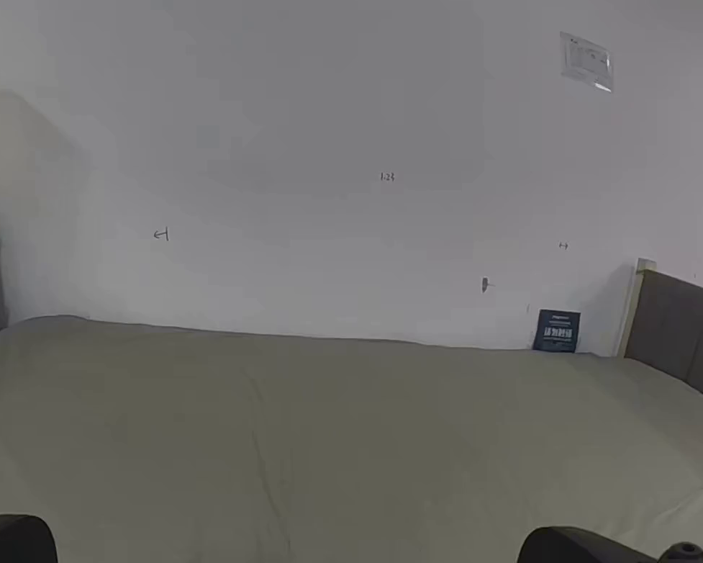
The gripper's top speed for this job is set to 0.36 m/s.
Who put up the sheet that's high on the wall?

The photo doesn't show who put it up, so I can't tell.

I'd like the distance from the camera to the spot at pixel (x=74, y=185). Use centimeters. Return JSON.

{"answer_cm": 105.5}

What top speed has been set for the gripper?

0.36 m/s

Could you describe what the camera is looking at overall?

A wide, bed-like surface covered in plain greenish-grey cloth sits against a pale wall with a few small dark marks and a sheet fixed high on the right. A small dark item with light printing leans near the wall, beside a brownish panel at the right edge. Black parts, probably the gripper's, poke in at the bottom corners.

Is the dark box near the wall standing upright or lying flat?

Standing upright

I'd like to know which is nearer the camera: the paper sheet seen at (x=584, y=62) or the spot at pixel (x=432, y=499). Return JSON.

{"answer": "spot at pixel (x=432, y=499)"}

